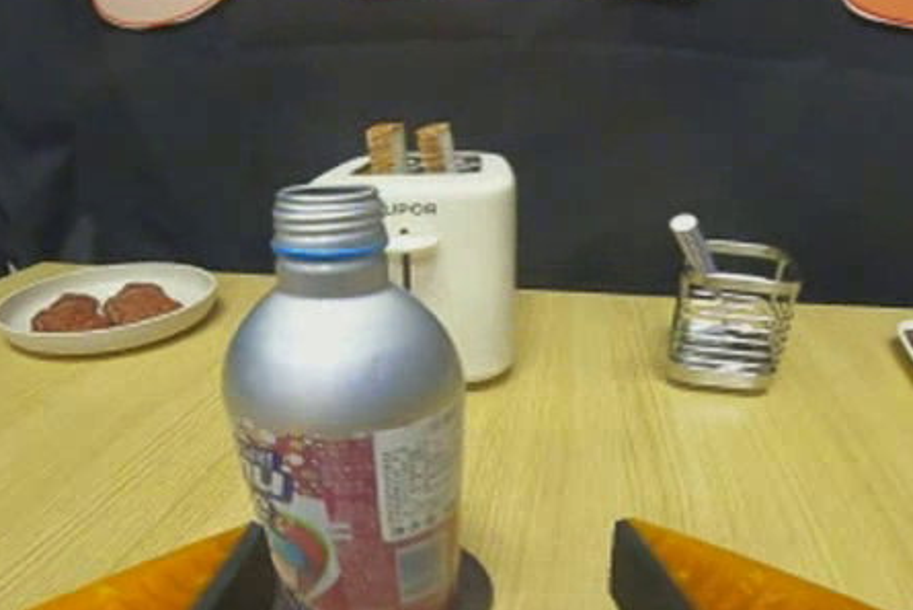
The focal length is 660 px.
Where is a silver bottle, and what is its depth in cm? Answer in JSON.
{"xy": [345, 391], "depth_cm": 16.6}
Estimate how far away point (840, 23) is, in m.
0.519
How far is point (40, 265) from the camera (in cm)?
84.6
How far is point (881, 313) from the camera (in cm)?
52.8
